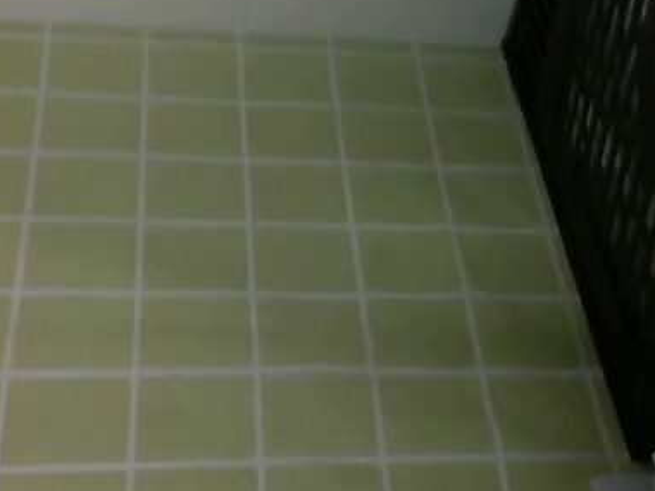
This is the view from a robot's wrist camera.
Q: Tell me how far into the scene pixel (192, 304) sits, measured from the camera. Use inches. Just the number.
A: 18.4
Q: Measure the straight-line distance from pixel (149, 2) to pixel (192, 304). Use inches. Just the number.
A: 7.6
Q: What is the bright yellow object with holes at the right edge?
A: It's black, not yellow; it looks like a perforated panel or basket side.
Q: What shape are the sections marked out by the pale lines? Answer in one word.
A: Square
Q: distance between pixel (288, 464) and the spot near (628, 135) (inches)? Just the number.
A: 8.0
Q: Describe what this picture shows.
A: A green surface with a grid of pale lines, with a dark perforated object along the right side and a plain pale area at the top.
